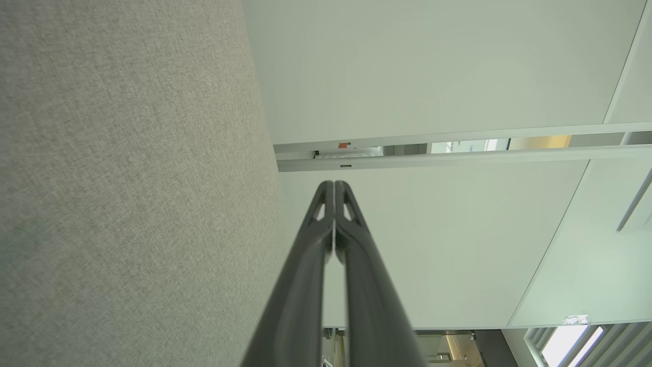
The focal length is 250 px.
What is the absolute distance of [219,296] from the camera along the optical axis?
9.65 inches

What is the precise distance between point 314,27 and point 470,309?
1368 millimetres

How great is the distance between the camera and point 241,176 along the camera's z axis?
0.304 m

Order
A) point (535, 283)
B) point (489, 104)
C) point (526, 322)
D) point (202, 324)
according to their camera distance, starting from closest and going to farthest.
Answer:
point (202, 324) → point (489, 104) → point (535, 283) → point (526, 322)

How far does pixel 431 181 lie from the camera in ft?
2.727

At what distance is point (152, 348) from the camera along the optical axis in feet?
0.548

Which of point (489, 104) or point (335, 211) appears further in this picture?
point (489, 104)

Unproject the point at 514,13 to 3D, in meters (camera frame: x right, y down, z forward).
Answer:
(0.448, -0.383, 0.569)

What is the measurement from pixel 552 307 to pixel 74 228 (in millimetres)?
1702

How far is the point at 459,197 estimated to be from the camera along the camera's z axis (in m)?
0.857

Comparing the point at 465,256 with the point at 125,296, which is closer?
the point at 125,296

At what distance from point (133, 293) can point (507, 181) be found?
988 millimetres

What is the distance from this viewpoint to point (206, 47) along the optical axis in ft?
0.805

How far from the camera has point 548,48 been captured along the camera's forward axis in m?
0.601

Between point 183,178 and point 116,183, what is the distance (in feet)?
0.188

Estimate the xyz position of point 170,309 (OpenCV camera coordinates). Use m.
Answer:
(-0.120, 0.104, 0.185)

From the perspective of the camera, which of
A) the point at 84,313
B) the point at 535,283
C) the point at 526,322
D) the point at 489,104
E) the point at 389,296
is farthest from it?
the point at 526,322

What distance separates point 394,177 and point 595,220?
0.794 metres

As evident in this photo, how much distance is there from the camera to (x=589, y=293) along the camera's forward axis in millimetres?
1078

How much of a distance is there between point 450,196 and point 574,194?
0.435 metres

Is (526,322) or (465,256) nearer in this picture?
(465,256)

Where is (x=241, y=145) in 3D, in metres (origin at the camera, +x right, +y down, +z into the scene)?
(-0.106, -0.036, 0.309)

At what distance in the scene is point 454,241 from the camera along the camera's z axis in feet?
3.140
